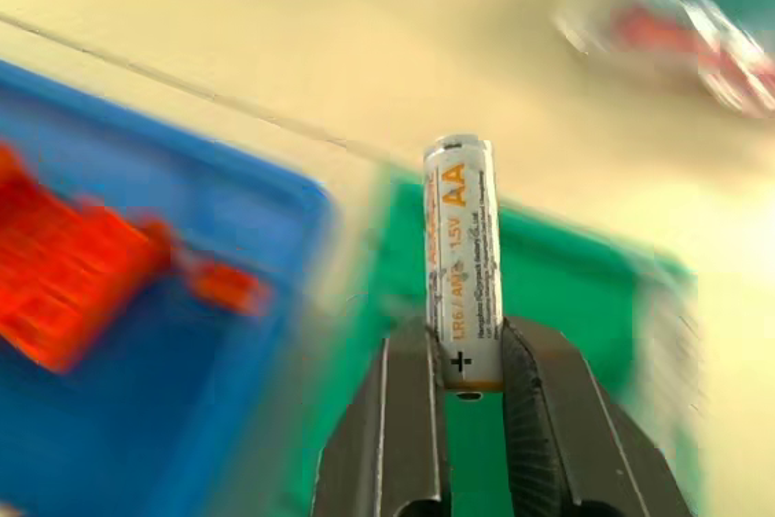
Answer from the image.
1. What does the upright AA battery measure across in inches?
0.5 inches wide.
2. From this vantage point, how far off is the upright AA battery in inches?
3.8 inches or so.
